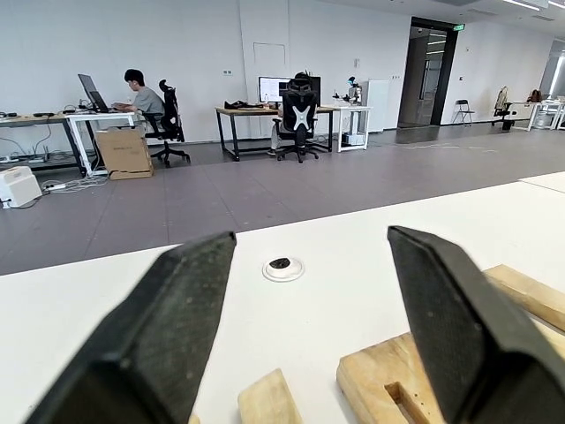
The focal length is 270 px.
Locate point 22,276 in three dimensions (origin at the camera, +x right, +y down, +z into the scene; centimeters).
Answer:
(-39.2, 7.3, 38.3)

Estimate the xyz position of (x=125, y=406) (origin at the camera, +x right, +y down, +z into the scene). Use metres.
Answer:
(-0.033, 0.035, 0.052)

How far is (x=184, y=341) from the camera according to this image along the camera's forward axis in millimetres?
64

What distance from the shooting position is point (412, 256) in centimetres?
7.7

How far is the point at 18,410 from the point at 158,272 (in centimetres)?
30.5

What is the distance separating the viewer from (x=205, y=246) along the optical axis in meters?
0.08

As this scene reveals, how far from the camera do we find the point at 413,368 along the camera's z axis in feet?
0.70

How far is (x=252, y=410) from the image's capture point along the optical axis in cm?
19.3

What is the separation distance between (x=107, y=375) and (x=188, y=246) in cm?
3.2

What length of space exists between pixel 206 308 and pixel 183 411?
0.93 inches

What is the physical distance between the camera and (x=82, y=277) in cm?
38.8

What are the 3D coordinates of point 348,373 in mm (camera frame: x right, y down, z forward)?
(43, 117, 213)

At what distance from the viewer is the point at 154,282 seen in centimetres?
6.1

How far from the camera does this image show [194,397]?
6.7 centimetres

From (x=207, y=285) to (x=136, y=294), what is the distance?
2.1 centimetres

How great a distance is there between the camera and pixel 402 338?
0.798 feet

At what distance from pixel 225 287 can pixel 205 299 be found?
0.01 m
